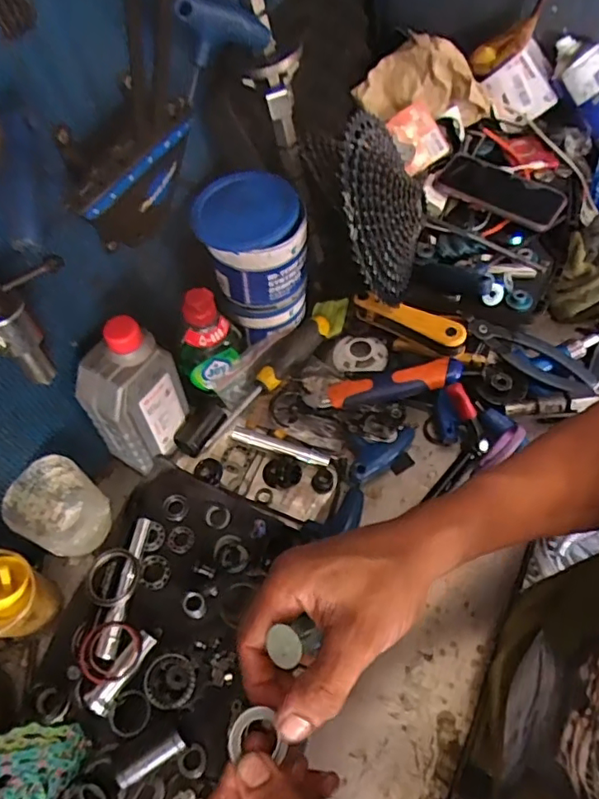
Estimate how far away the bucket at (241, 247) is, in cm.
58.6
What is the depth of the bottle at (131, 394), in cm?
53.2
